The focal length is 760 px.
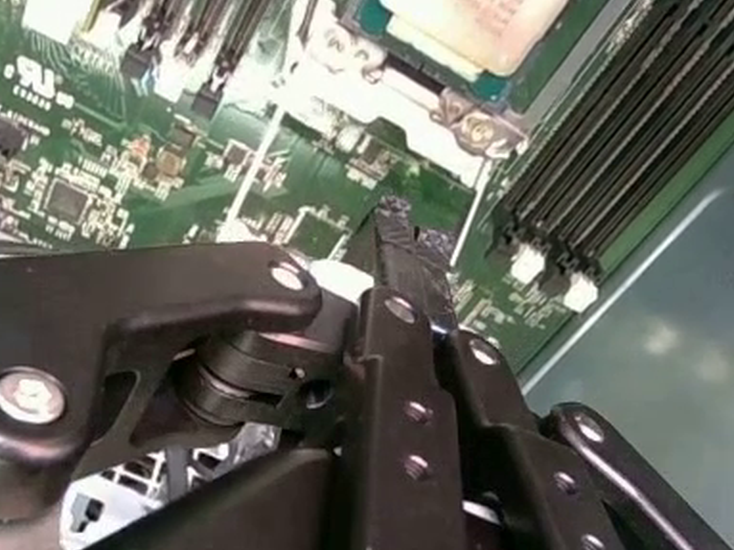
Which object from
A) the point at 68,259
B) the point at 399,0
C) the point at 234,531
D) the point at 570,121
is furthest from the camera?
the point at 570,121

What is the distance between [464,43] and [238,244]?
0.113 m

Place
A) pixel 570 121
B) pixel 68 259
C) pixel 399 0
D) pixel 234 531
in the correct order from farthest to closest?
pixel 570 121 > pixel 399 0 > pixel 68 259 > pixel 234 531

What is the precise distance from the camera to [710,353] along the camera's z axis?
19.9 cm

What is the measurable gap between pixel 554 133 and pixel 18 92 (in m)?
0.156

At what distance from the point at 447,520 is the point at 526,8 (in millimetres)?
157

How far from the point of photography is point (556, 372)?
0.257 meters

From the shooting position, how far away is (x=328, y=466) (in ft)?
0.282

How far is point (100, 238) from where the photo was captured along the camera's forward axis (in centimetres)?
24.5

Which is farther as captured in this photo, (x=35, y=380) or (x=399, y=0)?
(x=399, y=0)

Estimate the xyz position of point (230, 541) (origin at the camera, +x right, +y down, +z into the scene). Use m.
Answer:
(-0.013, 0.025, 0.069)

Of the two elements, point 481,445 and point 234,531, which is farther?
point 481,445

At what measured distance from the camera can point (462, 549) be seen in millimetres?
73

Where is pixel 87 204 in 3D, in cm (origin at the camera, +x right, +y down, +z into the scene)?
(-8.9, -2.2, 23.8)

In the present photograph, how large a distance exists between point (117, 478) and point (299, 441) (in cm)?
11.7

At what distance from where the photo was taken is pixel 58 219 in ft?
0.792

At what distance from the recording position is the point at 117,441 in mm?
95

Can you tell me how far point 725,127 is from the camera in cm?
22.3

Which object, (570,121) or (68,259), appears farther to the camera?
(570,121)

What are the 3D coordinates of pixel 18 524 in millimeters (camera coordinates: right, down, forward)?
(-33, 24, 69)

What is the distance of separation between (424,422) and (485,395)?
2.4cm

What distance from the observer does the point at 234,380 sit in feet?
0.353
